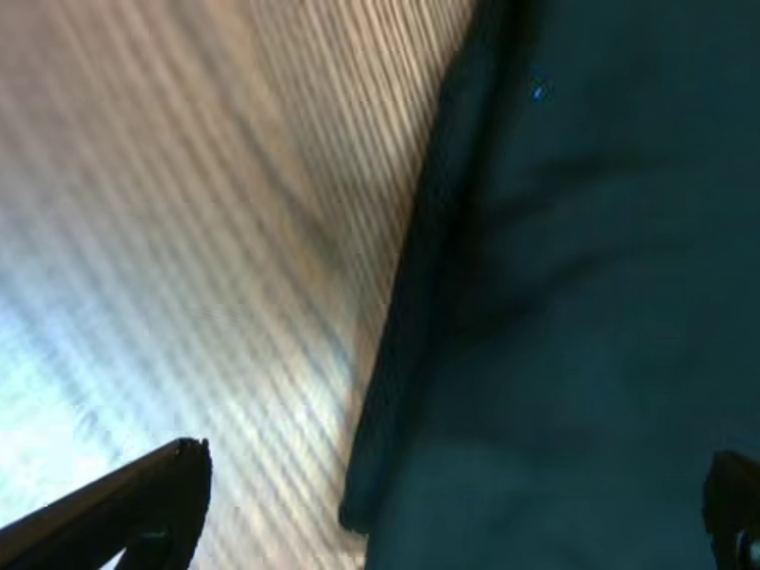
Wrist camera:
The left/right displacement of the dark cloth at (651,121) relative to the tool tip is 75 mm right.
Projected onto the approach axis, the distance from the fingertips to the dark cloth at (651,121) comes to 133 mm.
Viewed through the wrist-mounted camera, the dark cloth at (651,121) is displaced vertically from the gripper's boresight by 43 mm up.
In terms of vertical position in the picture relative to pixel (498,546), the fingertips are further up.
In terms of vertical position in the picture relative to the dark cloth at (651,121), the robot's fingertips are further down.
